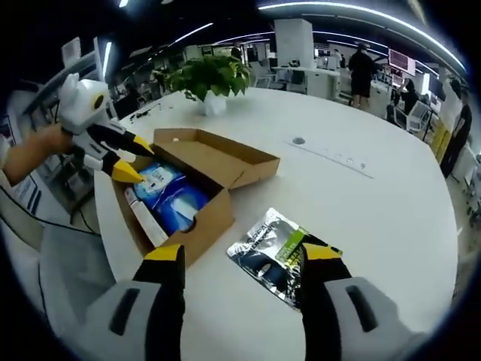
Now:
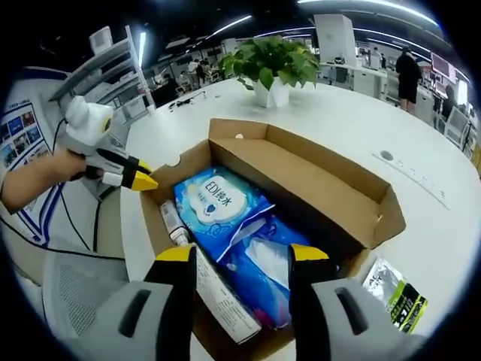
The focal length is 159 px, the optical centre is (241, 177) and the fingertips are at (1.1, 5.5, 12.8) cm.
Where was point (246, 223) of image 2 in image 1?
[171, 189]
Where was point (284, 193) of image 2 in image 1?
[194, 171]
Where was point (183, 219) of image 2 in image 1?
[137, 194]
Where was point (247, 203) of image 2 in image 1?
[173, 178]
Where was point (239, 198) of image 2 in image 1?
[169, 177]
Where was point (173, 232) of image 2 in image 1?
[132, 204]
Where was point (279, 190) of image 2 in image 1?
[191, 170]
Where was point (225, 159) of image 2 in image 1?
[164, 156]
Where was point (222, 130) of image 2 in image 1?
[162, 136]
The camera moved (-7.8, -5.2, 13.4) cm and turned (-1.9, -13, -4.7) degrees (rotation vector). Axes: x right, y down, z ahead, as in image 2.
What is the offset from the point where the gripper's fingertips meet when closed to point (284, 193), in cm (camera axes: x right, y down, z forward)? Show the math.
Match in image 1: (194, 171)
Lens distortion: too large to triangulate
Depth ≈ 16.8 cm
Right of the camera ≈ 4.7 cm
Down from the camera ≈ 1.7 cm
From the fingertips = (right, down, depth) - fingertips = (4.7, 1.7, 16.8) - (1.1, 5.5, 12.8) = (3.6, -3.8, 4.0) cm
Between the fingers? no
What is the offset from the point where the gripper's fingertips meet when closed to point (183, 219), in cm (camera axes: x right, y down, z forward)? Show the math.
Match in image 1: (137, 194)
Lens distortion: large, but it has little effect on this depth
With the camera's turn undone = (137, 194) rotated by (1.9, 13, 4.7) degrees = (182, 181)
Disparity in y = 181 - 219 = -38 px
Pixels from centre = 181 - 177 = 4 px
Depth = (focal length · move down - pixels from centre · move ahead) / disparity = (159 · (-5.2) - 4 · 13.4) / (-38) = (-826.8 - 53.6) / (-38) = -880.4 / (-38) = 23.2 cm
Right of the camera ≈ -9.1 cm
Down from the camera ≈ 6.6 cm
From the fingertips = (right, down, depth) - fingertips = (-9.1, 6.6, 23.2) - (1.1, 5.5, 12.8) = (-10.2, 1.1, 10.4) cm
Between the fingers? no
